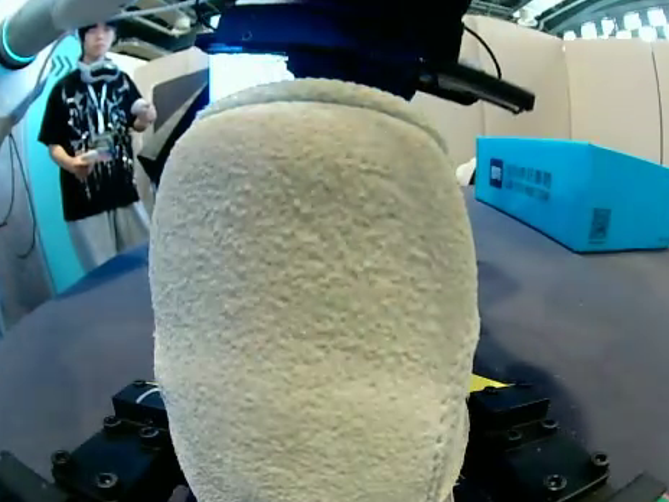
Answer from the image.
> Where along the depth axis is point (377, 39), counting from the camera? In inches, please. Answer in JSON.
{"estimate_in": 3.3}
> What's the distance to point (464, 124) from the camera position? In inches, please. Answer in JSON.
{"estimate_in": 69.0}
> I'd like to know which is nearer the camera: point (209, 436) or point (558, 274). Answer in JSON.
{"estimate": "point (209, 436)"}
